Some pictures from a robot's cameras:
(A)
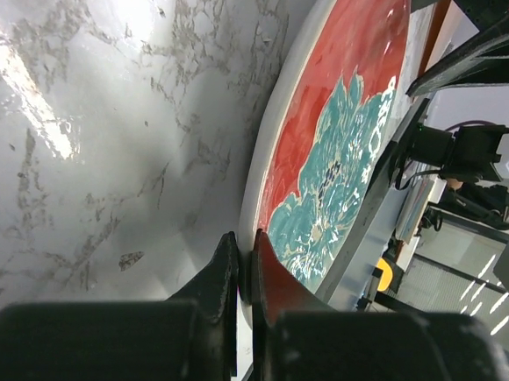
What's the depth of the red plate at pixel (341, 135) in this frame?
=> approximately 23.7 centimetres
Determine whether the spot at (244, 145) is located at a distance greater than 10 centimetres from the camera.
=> yep
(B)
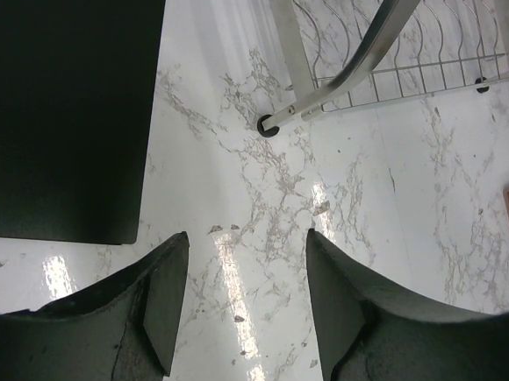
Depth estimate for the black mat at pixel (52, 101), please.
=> approximately 27.6 centimetres
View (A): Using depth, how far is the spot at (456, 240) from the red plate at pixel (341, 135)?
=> approximately 485.9 centimetres
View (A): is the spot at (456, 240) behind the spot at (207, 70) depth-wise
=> yep
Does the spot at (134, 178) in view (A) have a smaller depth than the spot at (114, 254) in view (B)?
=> yep
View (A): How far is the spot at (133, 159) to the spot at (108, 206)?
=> approximately 1.6 centimetres
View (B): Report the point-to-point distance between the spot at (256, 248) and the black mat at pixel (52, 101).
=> approximately 22.3 centimetres
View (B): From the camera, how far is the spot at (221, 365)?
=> approximately 32.2 centimetres
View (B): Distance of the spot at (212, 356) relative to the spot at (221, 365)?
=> approximately 1.4 centimetres
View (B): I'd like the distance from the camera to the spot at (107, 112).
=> approximately 29.5 centimetres
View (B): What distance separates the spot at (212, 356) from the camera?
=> approximately 31.9 centimetres
